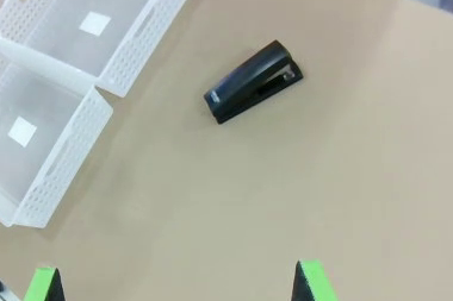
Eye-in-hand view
<question>Can u tell how long the stapler is
Use centimetres.</question>
<answer>11.0 centimeters.</answer>
